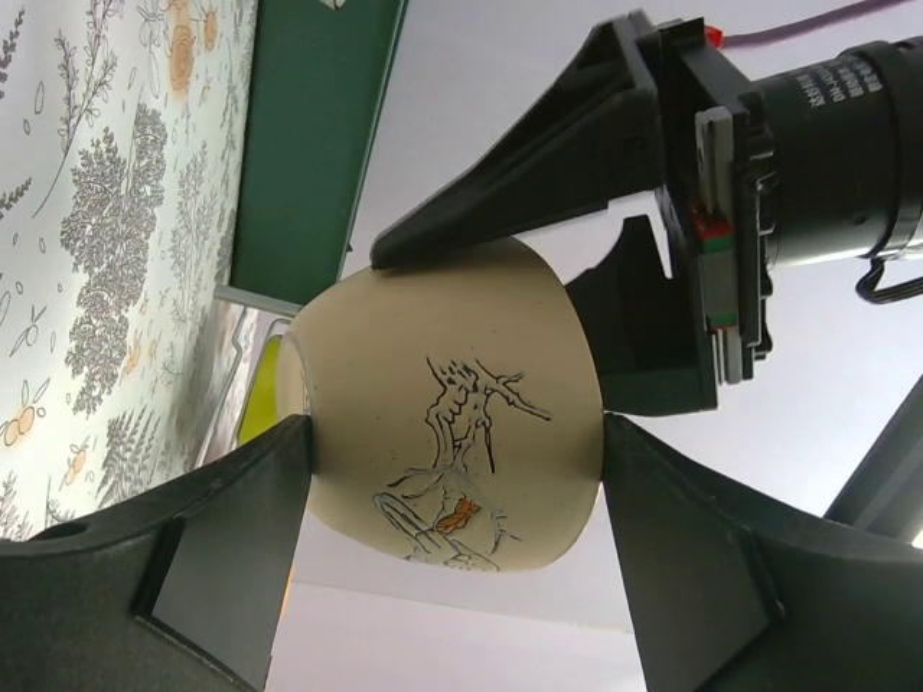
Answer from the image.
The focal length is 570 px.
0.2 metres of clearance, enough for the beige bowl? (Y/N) Y
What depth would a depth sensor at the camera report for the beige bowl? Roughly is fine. 0.14 metres
